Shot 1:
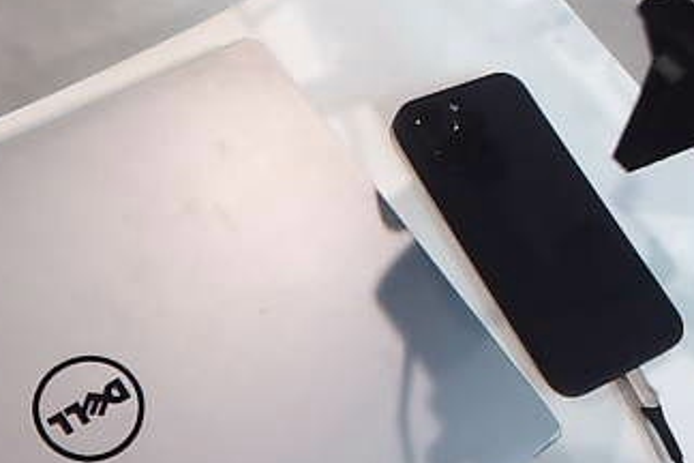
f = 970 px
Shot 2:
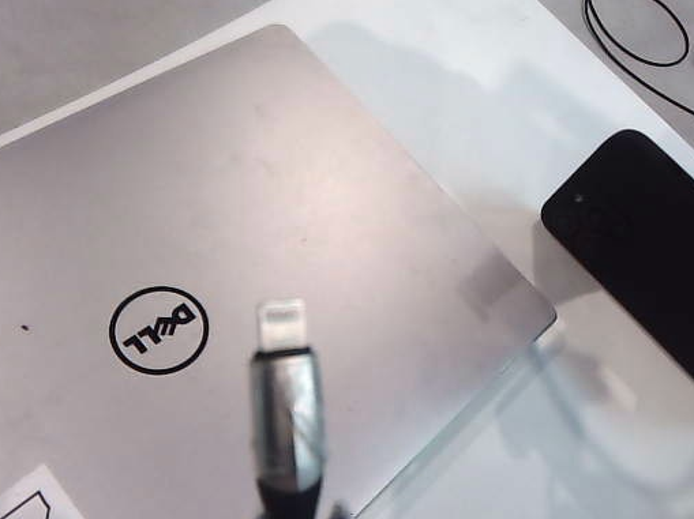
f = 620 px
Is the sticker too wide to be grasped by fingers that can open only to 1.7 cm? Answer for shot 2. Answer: yes
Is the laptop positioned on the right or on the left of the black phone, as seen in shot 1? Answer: left
